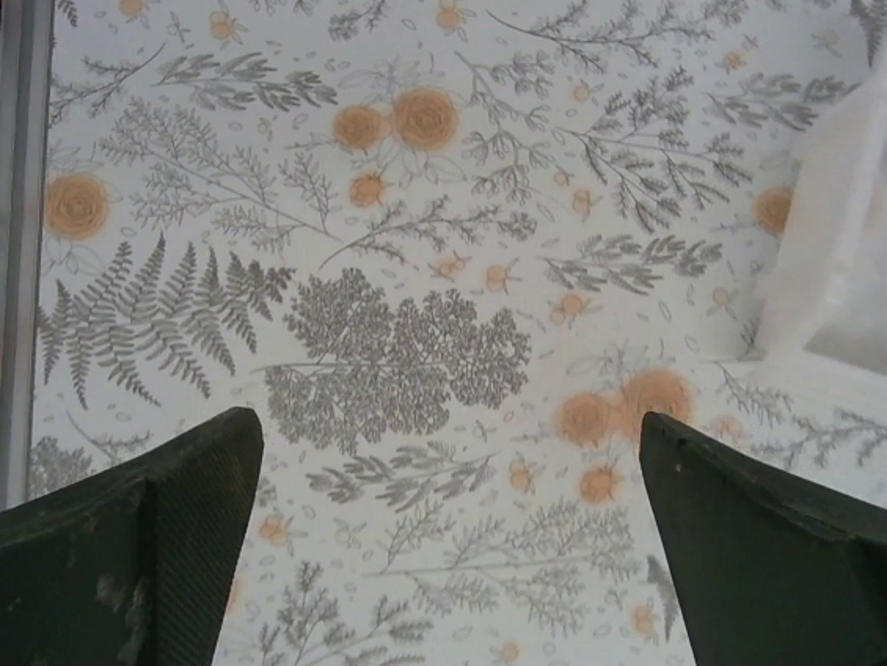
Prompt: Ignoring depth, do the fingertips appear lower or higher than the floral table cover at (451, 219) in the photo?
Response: In the photo, the fingertips appear lower than the floral table cover at (451, 219).

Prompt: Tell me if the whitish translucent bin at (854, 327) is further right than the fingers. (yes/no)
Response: Yes

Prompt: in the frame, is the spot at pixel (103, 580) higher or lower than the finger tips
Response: In the frame, the spot at pixel (103, 580) appears lower than the finger tips.

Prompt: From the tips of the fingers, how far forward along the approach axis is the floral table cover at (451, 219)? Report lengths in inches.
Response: It's 8.4 in.

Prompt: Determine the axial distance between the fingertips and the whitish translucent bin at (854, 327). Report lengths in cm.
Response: Roughly 16.5 cm ahead of the tips.

